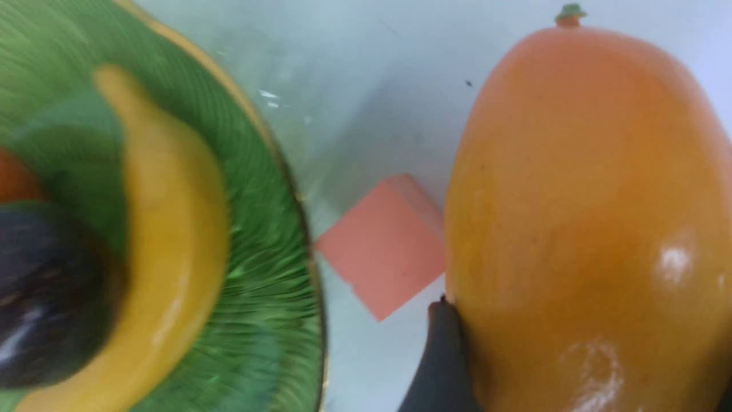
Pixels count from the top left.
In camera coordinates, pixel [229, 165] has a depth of 0.203 m.
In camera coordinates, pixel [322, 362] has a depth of 0.194 m.
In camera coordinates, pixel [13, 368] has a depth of 0.161 m.
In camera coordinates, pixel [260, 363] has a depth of 0.223 m.
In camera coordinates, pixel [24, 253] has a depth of 0.167 m.
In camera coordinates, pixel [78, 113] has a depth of 0.222 m.
